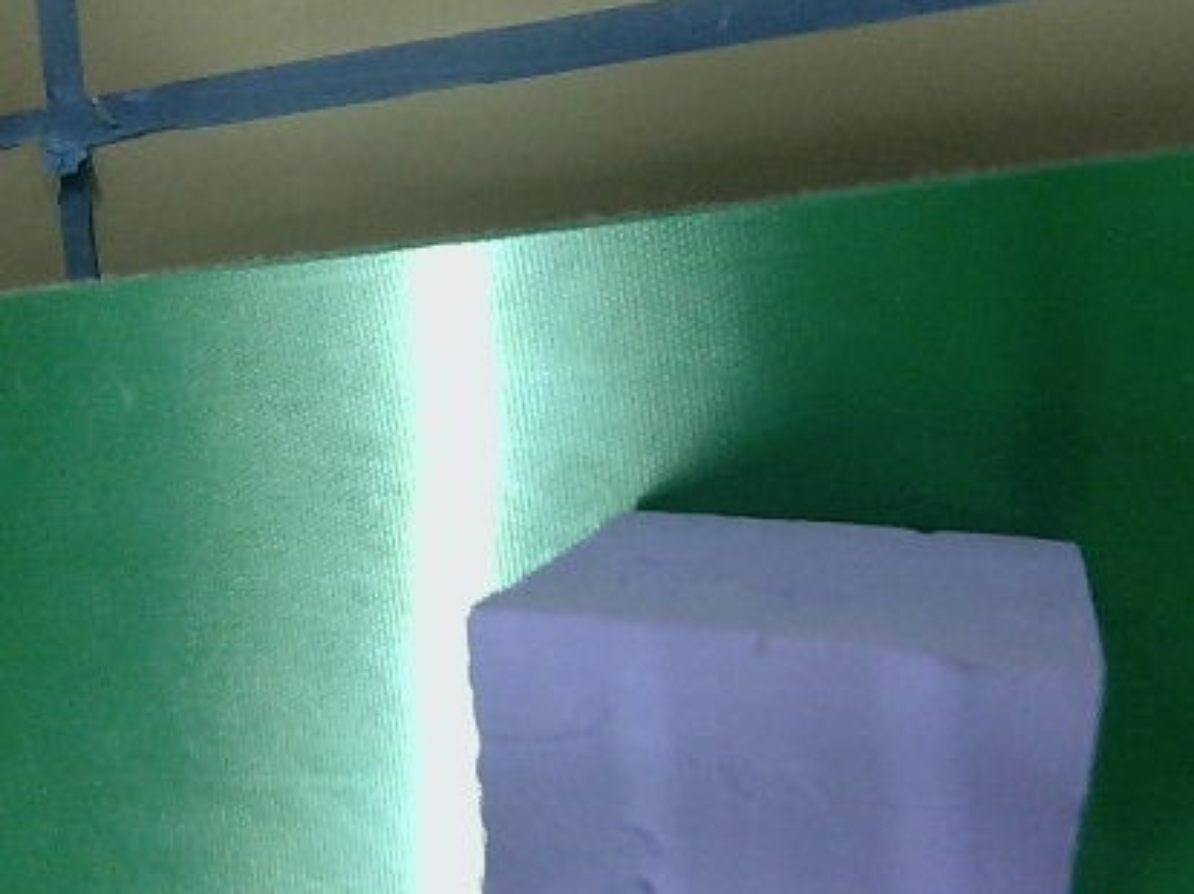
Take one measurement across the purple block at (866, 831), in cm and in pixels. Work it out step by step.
Actual size ≈ 5.7 cm
Opposite edges: (488, 831), (1080, 831)
Size in pixels = 1080 - 488 = 592 px
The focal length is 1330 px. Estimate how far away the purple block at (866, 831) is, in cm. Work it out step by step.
Distance = focal length * actual size / size in pixels = 1330 * 5.7 / 592 = 12.8 cm
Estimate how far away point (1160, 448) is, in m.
0.160
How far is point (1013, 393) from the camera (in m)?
0.165
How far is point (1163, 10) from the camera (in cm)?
21.6
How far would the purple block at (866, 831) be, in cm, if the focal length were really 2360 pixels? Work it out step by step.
Distance = focal length * actual size / size in pixels = 2360 * 5.7 / 592 = 22.7 cm
